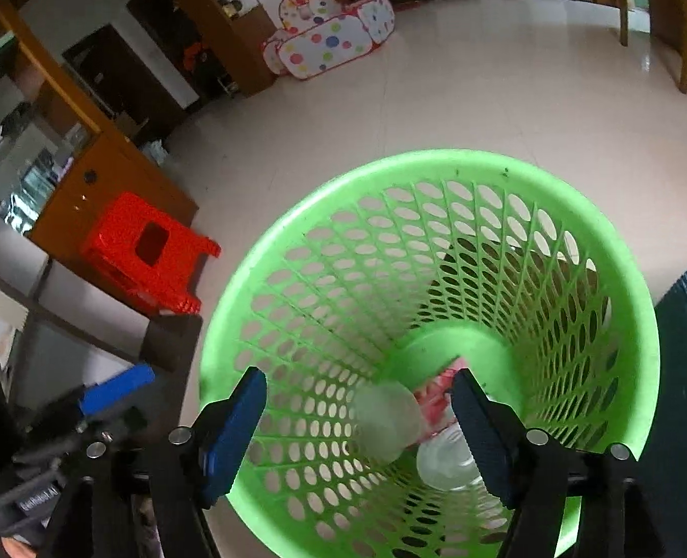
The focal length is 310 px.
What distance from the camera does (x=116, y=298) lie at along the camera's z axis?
119.7 centimetres

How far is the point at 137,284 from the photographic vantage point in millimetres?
1058

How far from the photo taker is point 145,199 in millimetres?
1390

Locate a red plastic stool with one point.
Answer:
(147, 253)

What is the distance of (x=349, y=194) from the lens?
0.746ft

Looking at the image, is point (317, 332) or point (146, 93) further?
point (146, 93)

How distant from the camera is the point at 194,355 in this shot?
1137 mm

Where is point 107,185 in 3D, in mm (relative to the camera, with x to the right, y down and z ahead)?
(-1147, -462, 1161)

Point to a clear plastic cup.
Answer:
(386, 421)

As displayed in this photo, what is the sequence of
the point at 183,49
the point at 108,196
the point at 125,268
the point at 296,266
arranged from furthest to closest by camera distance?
the point at 183,49 > the point at 108,196 > the point at 125,268 > the point at 296,266

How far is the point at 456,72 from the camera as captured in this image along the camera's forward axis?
147.1 centimetres

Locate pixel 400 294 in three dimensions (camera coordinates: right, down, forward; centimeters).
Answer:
(5.9, 1.6, 32.1)

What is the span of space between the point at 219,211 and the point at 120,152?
26.65 inches

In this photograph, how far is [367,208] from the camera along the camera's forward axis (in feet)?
0.81

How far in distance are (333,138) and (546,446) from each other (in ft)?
5.44

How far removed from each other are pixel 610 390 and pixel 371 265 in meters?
0.22

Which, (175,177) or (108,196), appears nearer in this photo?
(108,196)

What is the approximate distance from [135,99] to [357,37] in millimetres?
3068

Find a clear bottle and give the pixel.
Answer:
(445, 459)

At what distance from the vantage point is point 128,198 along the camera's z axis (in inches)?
39.60
